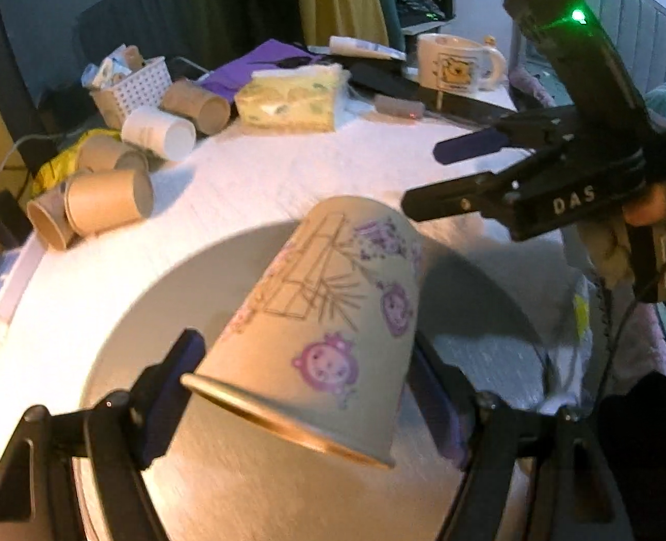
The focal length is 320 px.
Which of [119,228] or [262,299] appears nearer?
[262,299]

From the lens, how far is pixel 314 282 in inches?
3.39

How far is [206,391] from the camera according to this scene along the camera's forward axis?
0.066 m

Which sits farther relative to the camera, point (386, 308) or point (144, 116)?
point (144, 116)

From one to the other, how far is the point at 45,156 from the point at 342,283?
48.2 centimetres

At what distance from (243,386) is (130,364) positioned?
0.170 m

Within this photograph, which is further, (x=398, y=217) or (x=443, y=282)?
(x=443, y=282)

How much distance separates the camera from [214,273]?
225 millimetres

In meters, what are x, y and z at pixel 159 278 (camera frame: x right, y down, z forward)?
(-0.138, 0.008, 0.227)

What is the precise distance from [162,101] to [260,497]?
1.515 ft

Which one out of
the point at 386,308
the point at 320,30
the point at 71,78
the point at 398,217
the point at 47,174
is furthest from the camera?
the point at 320,30

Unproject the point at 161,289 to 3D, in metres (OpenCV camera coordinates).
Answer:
(-0.131, 0.016, 0.219)

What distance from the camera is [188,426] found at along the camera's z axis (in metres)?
0.155

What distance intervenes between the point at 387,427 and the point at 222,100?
0.413 meters

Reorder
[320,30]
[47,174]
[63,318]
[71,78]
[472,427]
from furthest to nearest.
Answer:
[320,30], [71,78], [47,174], [63,318], [472,427]

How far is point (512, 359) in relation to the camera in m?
0.168

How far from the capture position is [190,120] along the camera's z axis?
0.345m

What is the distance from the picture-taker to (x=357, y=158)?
307mm

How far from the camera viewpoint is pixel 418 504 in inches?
4.86

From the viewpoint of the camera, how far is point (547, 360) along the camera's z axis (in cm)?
16.3

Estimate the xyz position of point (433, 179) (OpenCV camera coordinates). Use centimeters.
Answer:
(9.5, -8.4, 27.8)

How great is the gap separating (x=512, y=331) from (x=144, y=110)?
0.453 m

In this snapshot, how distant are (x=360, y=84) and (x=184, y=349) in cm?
40.8
